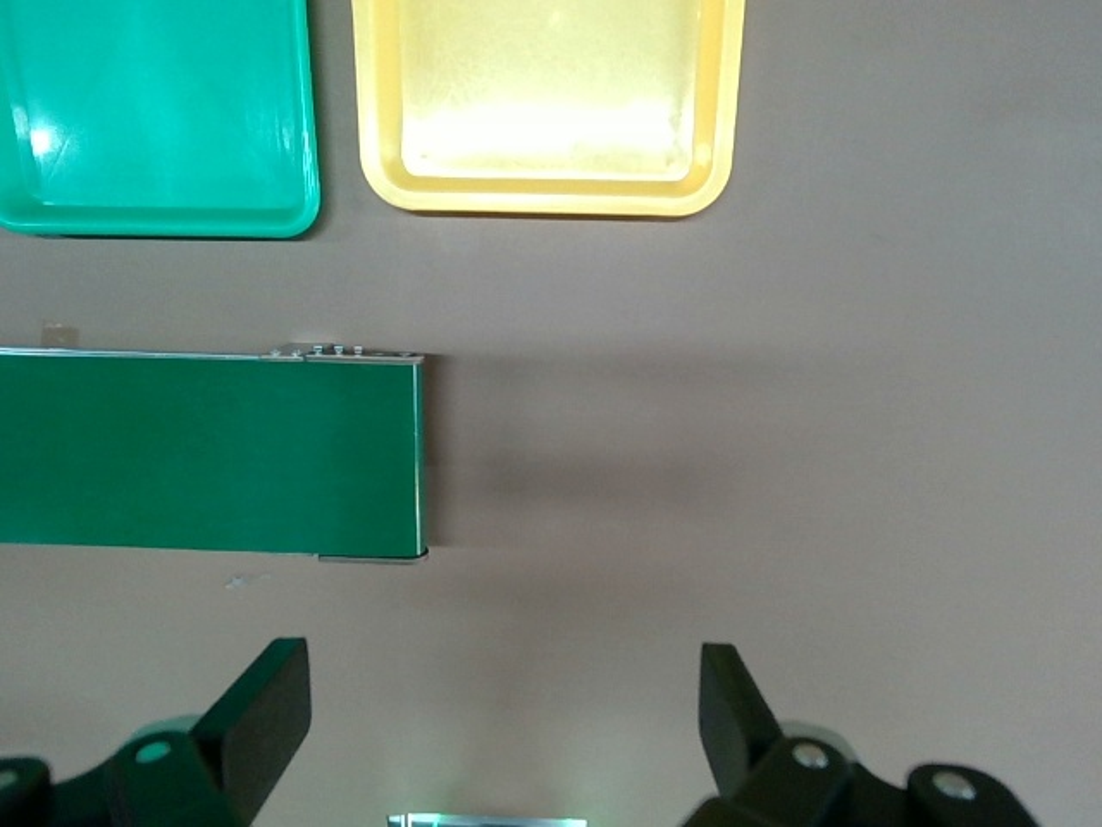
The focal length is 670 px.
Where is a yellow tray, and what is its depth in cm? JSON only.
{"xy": [588, 107], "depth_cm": 48.7}
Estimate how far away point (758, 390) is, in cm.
54.1
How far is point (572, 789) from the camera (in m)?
0.65
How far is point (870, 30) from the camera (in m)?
0.47
